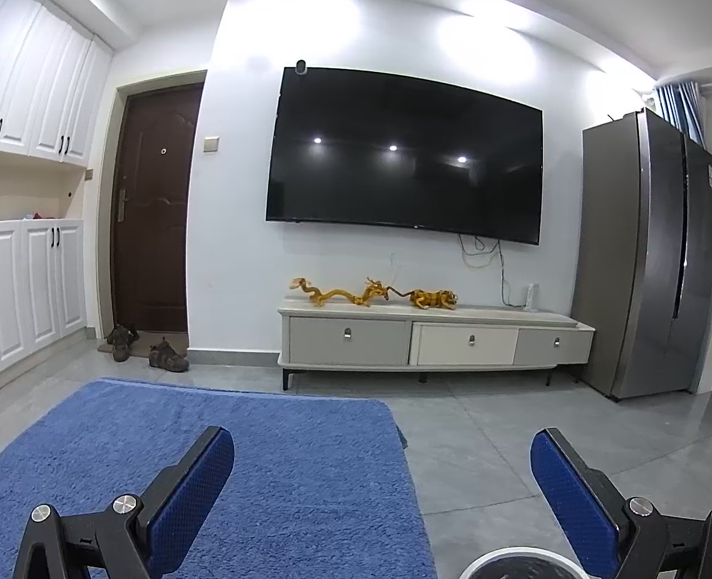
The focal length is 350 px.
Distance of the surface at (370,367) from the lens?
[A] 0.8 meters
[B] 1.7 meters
B
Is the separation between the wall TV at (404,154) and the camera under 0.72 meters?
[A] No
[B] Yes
A
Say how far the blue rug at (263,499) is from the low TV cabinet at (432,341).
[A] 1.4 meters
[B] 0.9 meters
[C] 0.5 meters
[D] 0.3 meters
A
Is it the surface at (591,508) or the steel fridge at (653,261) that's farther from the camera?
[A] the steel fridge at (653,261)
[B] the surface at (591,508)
A
